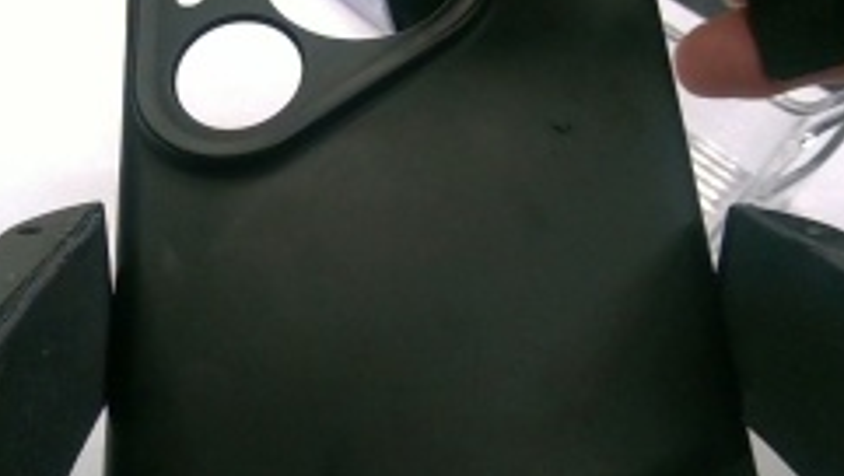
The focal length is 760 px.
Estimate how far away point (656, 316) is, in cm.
8.8
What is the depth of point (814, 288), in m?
0.078
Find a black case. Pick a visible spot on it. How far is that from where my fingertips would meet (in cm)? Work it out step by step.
Where the fingertips would meet: pixel (400, 251), depth ≈ 11.2 cm
Black case: pixel (432, 474), depth ≈ 8.5 cm
Ahead = object depth - fingertip depth = 8.5 - 11.2 = -2.7 cm
Right of the fingertips ≈ 0.1 cm
Down from the fingertips ≈ 2.4 cm
Straight-line distance = sqrt(ahead^2 + right^2 + down^2) = sqrt((-2.7)^2 + 0.1^2 + 2.4^2) = 3.6 cm
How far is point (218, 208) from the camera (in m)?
0.094
